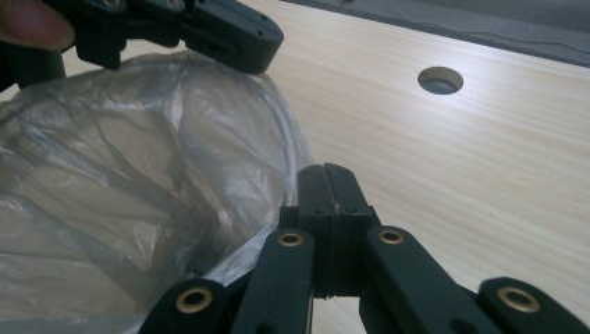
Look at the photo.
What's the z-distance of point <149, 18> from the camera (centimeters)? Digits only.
13.4
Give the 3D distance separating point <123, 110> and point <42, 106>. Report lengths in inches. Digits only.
1.6
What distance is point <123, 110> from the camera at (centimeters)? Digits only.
17.7
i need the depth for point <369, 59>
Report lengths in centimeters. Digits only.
39.3
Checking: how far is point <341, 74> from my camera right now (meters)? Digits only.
0.382
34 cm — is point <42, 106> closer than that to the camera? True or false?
True
